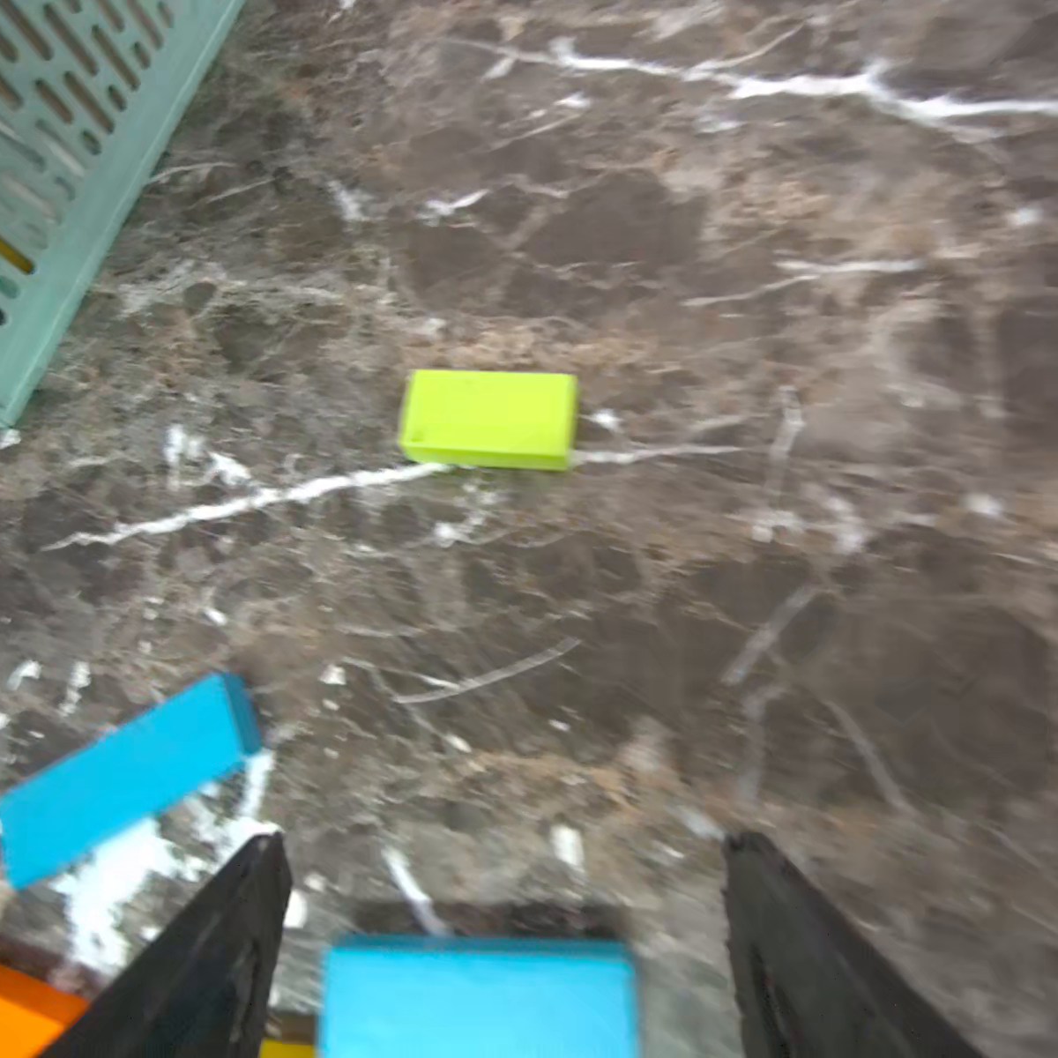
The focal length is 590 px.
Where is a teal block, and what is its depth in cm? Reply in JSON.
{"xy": [478, 994], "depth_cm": 16.7}
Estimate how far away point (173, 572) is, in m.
0.23
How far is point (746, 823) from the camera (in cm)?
18.0
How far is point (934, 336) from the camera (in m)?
0.21
